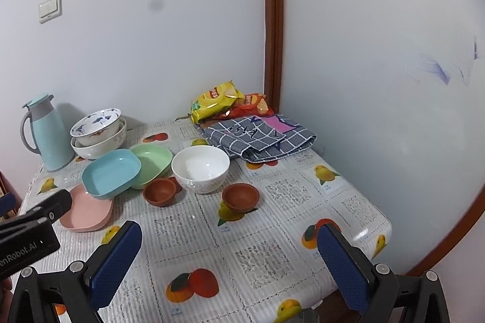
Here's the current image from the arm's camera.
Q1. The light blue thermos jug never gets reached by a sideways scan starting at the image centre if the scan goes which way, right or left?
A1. right

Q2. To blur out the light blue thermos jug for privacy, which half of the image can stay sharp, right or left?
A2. right

